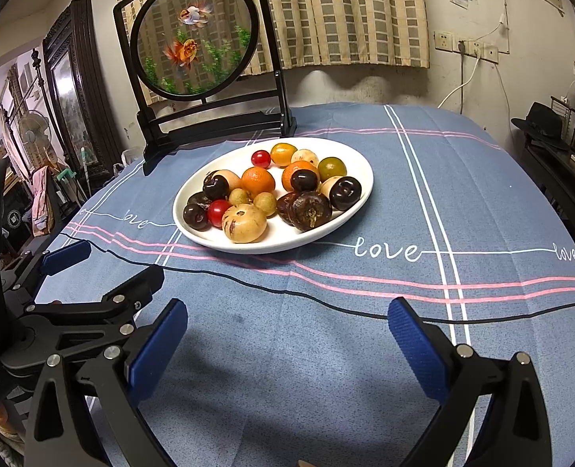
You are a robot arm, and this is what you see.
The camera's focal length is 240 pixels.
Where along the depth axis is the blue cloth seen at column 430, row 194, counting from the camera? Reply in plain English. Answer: It's 10.1 inches away.
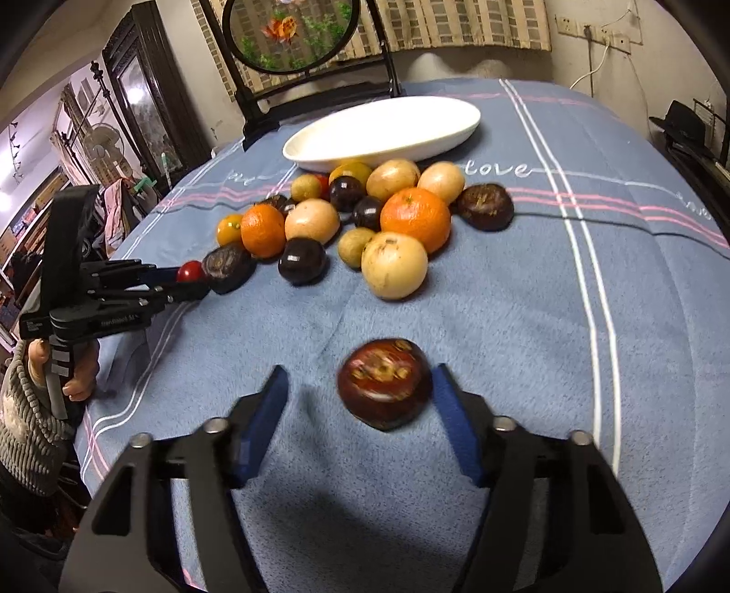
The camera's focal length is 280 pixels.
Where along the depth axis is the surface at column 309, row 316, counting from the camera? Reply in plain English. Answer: It's 6.7 inches away.
